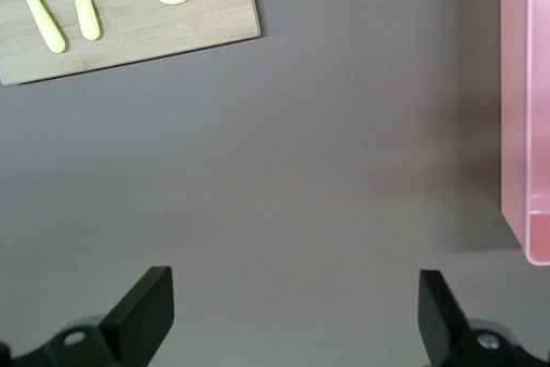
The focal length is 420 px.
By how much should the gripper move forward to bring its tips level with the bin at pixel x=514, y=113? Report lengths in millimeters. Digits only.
285
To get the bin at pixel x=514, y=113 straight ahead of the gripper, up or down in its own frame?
up
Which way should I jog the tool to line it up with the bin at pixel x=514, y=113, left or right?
right
